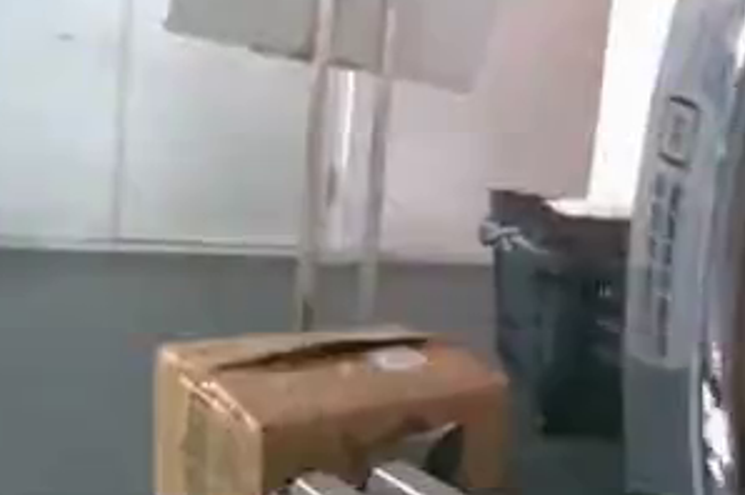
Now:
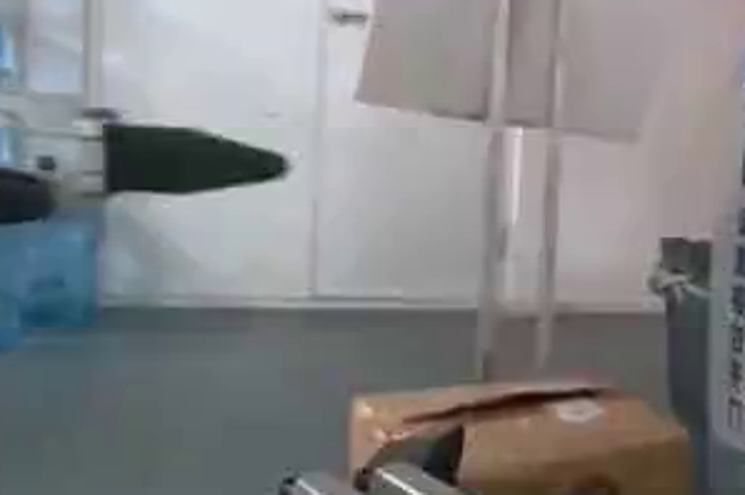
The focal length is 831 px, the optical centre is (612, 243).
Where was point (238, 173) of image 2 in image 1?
moved
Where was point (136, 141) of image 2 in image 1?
moved
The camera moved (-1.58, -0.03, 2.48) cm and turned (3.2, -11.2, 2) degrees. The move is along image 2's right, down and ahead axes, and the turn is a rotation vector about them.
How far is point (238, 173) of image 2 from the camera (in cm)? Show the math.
Same point in image 1: it moved, so can't triangulate
Estimated depth ≈ 28.3 cm
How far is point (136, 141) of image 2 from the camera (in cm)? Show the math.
Same point in image 1: it moved, so can't triangulate
Estimated depth ≈ 26.6 cm
